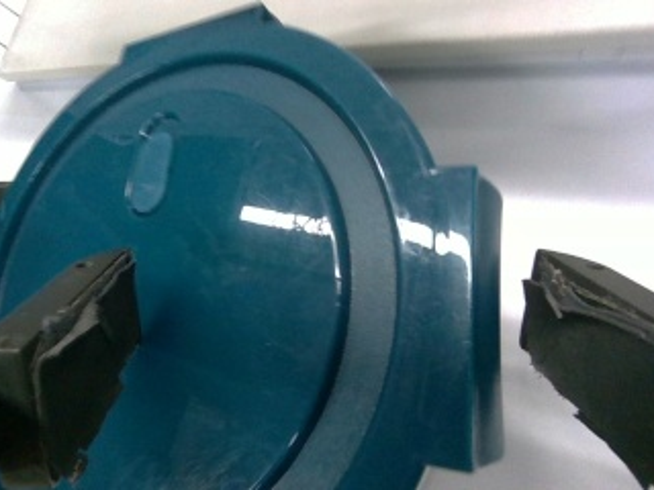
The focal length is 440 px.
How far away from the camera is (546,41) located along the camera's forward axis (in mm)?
140

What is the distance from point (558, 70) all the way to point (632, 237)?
5.8 cm

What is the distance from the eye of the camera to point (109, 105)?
0.117 meters

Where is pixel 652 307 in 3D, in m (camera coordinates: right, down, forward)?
(0.049, 0.009, 0.071)

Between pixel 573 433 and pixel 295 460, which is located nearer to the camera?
pixel 295 460

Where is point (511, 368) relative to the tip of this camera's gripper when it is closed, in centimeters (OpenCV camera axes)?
(5.4, 2.7, 2.0)

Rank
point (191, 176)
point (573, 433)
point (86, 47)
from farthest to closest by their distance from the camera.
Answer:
point (86, 47)
point (573, 433)
point (191, 176)

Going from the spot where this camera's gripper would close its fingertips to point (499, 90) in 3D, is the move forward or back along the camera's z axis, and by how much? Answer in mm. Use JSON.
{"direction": "forward", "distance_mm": 41}

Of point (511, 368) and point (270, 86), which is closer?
point (270, 86)

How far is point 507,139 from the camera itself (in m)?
0.149

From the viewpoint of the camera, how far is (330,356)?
8.2 centimetres

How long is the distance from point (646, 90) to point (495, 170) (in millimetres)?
45

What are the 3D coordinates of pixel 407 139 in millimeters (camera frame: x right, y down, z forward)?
(14, -18, 77)

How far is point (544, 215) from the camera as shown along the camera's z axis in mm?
139

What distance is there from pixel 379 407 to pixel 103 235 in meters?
0.074

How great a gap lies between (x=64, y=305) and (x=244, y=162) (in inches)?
1.93

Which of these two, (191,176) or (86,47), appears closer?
(191,176)

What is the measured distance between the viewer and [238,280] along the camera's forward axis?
83 mm

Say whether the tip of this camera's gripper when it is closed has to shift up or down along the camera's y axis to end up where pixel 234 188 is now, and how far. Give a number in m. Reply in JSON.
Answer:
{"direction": "up", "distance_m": 0.021}

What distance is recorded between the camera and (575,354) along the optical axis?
0.258ft

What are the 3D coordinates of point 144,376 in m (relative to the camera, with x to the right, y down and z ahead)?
(-0.038, 0.027, 0.088)

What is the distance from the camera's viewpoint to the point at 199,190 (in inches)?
3.67

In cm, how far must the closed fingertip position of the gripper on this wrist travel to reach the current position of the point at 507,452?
7.3

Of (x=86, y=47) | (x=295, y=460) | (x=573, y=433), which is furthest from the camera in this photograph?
(x=86, y=47)

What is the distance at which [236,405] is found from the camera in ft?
0.256

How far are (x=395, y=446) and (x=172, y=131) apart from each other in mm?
80
